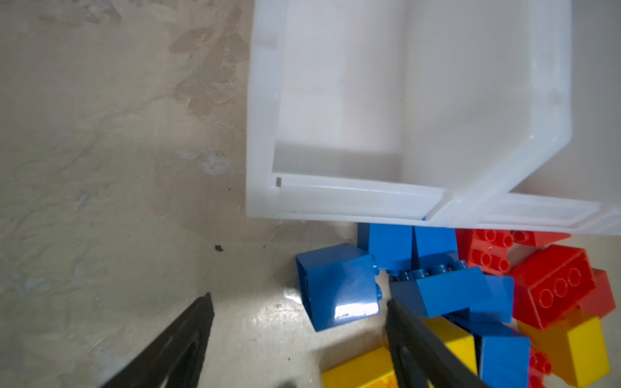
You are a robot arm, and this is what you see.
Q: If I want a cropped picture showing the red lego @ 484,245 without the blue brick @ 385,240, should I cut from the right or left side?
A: left
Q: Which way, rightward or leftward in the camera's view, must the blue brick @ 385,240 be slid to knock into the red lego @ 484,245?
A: rightward
